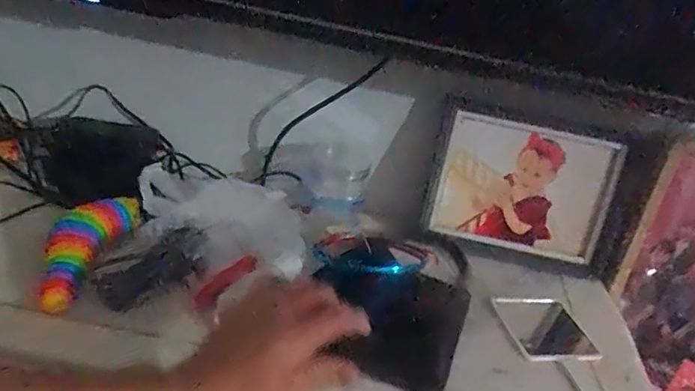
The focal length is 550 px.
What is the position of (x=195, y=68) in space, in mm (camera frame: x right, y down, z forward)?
(-217, -182, 786)

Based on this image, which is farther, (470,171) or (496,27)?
(470,171)

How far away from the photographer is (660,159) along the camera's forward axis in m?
0.61

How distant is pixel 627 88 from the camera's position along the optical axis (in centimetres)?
60.4

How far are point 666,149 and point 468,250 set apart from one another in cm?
24.5

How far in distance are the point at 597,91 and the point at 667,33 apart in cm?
8.7

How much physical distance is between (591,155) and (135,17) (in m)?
0.53

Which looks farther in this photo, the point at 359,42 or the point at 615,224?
the point at 615,224

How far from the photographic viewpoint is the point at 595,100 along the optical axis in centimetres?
61.8

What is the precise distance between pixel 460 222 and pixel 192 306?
330 millimetres

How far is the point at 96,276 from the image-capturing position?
500 millimetres

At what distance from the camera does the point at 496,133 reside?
2.125ft

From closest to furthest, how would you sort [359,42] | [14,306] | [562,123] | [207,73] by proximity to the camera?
[14,306]
[359,42]
[562,123]
[207,73]

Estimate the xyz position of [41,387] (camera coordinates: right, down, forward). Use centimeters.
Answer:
(-18.1, 11.4, 32.6)

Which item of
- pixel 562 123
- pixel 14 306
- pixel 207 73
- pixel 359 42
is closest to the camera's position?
pixel 14 306

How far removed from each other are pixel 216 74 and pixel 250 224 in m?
0.33

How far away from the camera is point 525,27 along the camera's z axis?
589mm

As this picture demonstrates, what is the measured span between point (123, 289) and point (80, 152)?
26.6cm

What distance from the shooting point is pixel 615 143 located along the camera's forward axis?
2.055 feet

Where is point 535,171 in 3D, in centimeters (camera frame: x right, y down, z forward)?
(22.3, -2.9, 65.4)

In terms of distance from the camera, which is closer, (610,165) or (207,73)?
(610,165)

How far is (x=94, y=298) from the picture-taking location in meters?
0.49

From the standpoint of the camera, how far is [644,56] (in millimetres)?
587
